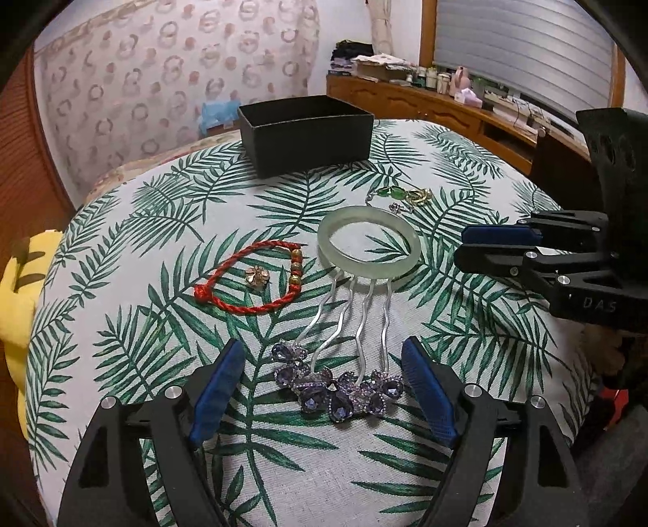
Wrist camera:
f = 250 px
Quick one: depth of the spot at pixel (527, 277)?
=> 0.099 metres.
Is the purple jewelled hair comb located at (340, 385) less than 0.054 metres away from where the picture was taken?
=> Nope.
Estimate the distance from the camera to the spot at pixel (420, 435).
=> 0.093 metres.
